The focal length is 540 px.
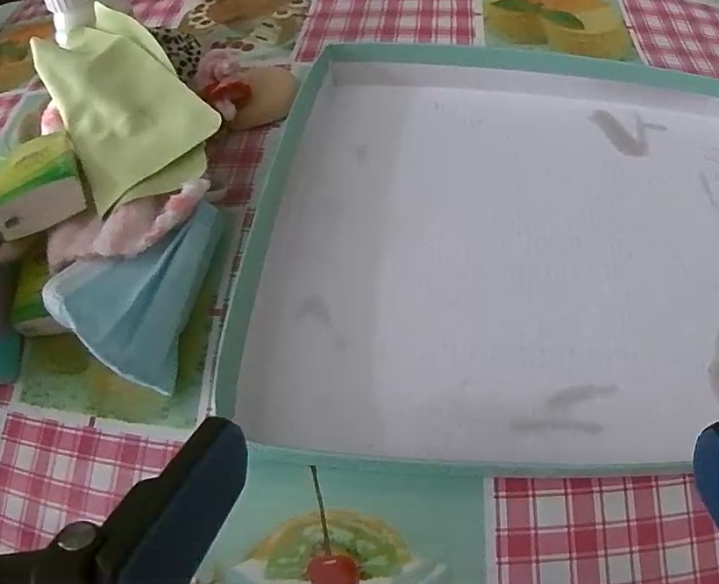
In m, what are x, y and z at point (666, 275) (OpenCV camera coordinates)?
(0.144, -0.007, 0.225)

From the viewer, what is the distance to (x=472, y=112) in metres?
0.29

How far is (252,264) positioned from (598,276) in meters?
0.15

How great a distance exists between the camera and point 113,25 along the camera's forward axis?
0.915 feet

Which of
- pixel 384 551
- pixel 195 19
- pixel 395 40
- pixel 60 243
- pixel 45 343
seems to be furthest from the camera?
pixel 195 19

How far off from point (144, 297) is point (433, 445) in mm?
131

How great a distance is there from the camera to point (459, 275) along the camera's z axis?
0.785 ft

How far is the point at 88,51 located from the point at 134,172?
0.355 ft

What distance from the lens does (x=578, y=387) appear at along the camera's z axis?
0.676 ft

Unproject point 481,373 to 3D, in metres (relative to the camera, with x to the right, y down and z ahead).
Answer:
(0.049, 0.034, 0.215)

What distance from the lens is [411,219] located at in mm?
258

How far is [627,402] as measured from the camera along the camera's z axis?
7.84 inches

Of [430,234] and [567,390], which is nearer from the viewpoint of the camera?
[567,390]

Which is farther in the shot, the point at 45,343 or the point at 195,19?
the point at 195,19

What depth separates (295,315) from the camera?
0.784 feet

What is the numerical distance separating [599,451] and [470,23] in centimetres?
29.6

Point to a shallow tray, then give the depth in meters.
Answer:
(273, 207), 0.246 meters

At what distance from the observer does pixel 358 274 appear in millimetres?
246
